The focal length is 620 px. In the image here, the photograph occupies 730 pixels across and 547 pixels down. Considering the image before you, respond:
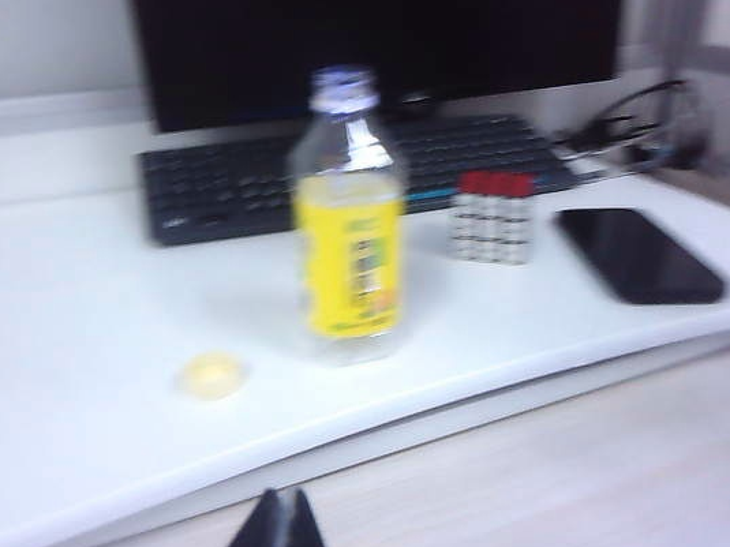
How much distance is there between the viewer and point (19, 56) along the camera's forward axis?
1.954 ft

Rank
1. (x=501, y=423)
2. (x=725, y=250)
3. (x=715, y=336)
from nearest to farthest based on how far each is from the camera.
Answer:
(x=501, y=423) < (x=715, y=336) < (x=725, y=250)

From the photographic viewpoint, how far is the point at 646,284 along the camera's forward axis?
44.8 centimetres

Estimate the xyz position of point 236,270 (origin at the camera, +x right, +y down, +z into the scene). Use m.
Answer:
(-0.103, -0.002, 0.495)

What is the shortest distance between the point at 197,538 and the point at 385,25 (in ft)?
1.630

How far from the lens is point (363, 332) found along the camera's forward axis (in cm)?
37.1

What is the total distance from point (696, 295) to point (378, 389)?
24.3 centimetres

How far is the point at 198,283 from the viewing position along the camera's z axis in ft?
1.568

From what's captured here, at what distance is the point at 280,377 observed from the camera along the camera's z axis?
36.9cm

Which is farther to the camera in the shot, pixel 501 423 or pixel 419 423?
pixel 501 423

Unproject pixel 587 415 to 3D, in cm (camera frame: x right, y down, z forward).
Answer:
(14.9, 9.5, 42.5)

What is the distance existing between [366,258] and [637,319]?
0.204 m

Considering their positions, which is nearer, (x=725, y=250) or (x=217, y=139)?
(x=725, y=250)

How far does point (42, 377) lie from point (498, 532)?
10.88 inches

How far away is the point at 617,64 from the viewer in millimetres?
749

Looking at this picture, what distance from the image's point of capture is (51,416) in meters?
0.336

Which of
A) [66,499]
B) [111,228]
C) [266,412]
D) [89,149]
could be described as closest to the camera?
[66,499]

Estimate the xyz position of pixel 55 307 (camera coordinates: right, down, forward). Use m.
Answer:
(-0.222, 0.024, 0.441)

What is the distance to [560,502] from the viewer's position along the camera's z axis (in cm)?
35.8

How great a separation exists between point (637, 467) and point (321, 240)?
23.6 centimetres

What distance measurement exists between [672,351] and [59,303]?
0.444 meters

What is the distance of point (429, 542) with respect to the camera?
13.12 inches

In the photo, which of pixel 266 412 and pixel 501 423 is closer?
pixel 266 412
